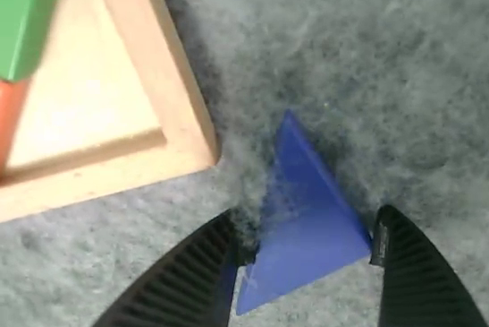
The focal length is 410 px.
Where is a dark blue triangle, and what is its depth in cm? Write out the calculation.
Location: (300, 206)
Endpoints: (264, 213), (370, 239)
Size in pixels = sqrt((370 - 264)^2 + (239 - 213)^2) = 109 px
Physical size: about 3.1 cm
Depth = focal length * physical size / size in pixels = 410 * 3.1 / 109 = 11.7 cm
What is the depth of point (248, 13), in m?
0.10
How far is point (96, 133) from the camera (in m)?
0.11
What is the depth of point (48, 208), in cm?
11.1
